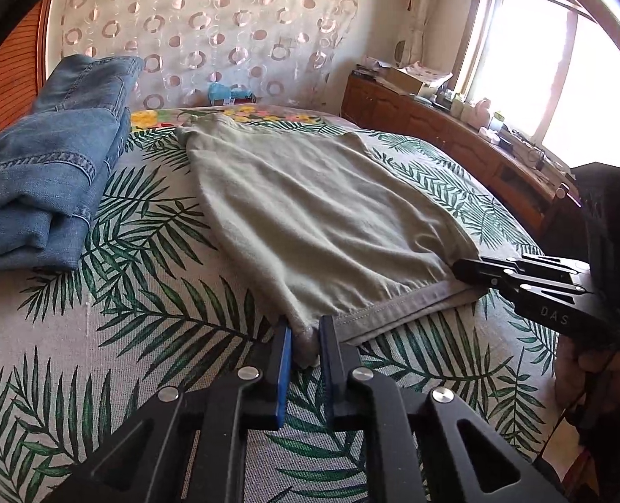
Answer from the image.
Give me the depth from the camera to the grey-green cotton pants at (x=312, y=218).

17.4 cm

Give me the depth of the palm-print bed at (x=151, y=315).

11.5 cm

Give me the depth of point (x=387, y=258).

16.1 cm

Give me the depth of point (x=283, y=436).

9.1 cm

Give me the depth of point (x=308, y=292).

13.5 cm

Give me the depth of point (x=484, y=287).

16.1 cm

